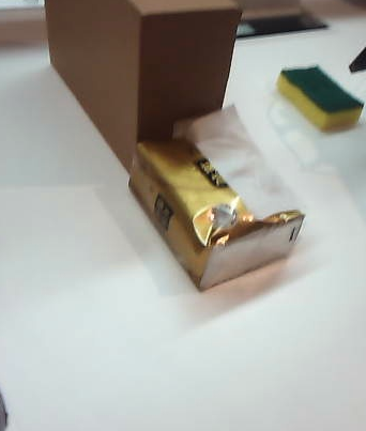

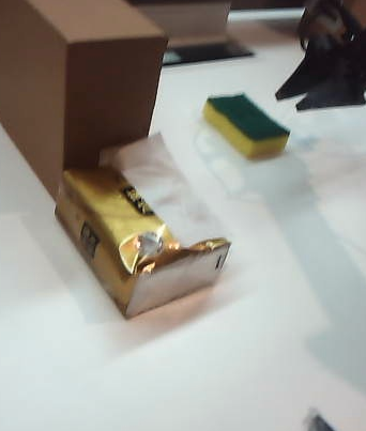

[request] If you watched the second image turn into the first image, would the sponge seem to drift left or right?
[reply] right
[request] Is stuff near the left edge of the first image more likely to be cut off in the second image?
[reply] yes
